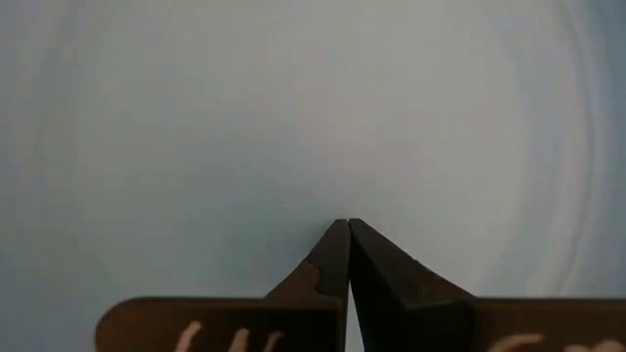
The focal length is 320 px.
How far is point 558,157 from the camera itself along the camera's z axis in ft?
0.445

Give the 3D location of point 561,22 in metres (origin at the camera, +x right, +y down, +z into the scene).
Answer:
(0.107, -0.067, 0.135)

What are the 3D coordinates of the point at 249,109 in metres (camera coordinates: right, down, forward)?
(-0.022, -0.023, 0.106)

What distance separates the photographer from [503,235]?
0.131 metres

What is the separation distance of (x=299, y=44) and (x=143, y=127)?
5.8cm

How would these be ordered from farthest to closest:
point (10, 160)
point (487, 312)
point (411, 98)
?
point (411, 98), point (10, 160), point (487, 312)

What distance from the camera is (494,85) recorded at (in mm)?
128

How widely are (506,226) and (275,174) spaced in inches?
3.92

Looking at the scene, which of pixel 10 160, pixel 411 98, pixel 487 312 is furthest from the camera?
pixel 411 98

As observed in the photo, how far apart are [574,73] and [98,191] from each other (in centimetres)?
19.1

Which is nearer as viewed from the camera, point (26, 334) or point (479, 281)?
point (26, 334)

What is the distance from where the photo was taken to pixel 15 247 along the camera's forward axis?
0.296ft

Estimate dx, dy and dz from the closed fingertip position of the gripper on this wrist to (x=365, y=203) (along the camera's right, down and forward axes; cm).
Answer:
(0.8, -0.9, 0.8)

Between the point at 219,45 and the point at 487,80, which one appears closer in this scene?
the point at 219,45

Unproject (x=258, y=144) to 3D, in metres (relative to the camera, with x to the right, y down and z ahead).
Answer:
(-0.019, -0.011, 0.108)

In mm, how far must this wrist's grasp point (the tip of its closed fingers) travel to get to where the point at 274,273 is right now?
29

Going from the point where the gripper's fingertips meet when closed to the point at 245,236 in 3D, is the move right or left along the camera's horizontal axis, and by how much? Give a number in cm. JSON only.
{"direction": "left", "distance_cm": 3.4}

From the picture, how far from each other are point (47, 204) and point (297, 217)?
2.97 inches

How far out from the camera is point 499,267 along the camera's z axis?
129mm

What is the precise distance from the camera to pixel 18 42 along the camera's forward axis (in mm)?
84

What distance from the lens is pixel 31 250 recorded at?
91 millimetres

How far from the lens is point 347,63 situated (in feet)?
0.371

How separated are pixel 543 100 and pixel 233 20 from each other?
0.427 feet

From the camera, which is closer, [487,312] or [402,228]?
[487,312]

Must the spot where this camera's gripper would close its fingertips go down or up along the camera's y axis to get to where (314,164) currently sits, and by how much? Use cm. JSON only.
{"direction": "up", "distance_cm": 2.3}

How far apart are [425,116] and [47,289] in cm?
13.9

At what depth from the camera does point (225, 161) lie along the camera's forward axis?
105mm
